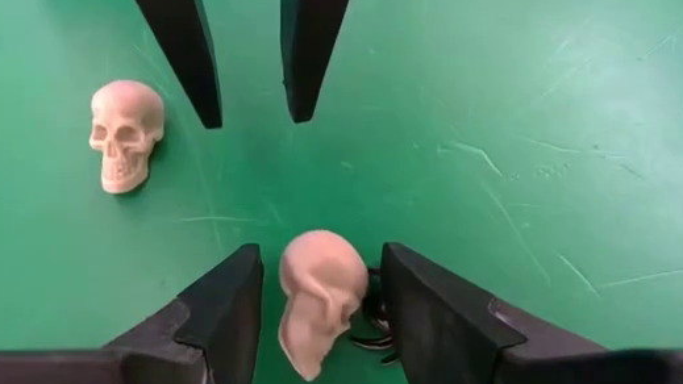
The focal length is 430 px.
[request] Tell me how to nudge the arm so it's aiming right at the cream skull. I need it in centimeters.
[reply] 0.1 cm left, 0.5 cm down.
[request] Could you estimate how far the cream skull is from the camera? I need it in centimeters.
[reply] 10.3 cm.
